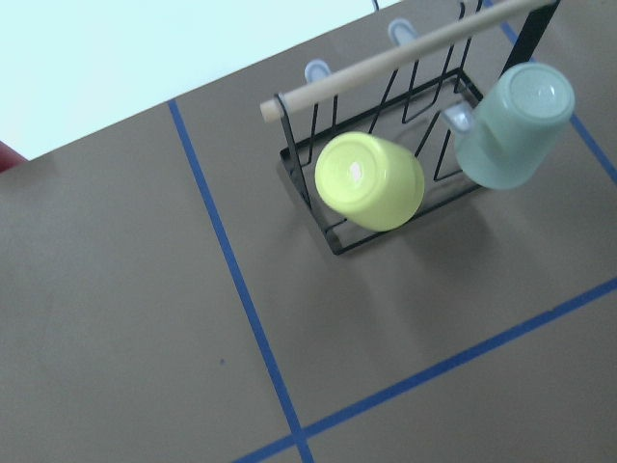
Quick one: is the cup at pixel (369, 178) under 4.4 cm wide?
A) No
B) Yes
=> A)
